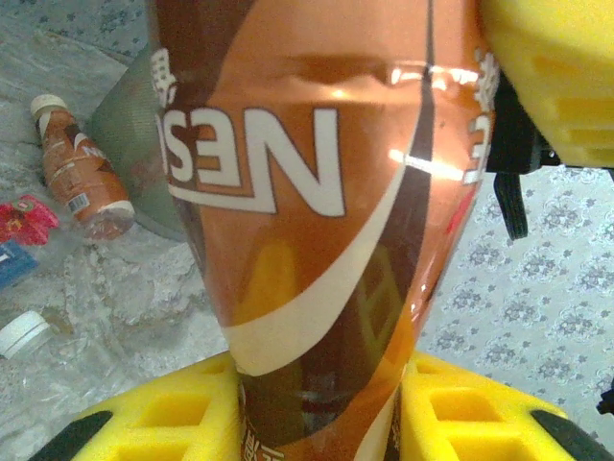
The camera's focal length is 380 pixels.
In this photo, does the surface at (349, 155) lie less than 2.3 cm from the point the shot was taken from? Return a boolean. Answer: false
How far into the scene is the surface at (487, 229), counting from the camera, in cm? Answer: It's about 61.0 cm away.
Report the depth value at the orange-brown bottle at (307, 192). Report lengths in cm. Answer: It's about 4.7 cm away.
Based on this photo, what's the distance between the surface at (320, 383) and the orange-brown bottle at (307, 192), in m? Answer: My estimate is 0.031 m.
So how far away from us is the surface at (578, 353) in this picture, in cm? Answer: Estimated at 56.1 cm.
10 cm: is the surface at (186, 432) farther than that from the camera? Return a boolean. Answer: false
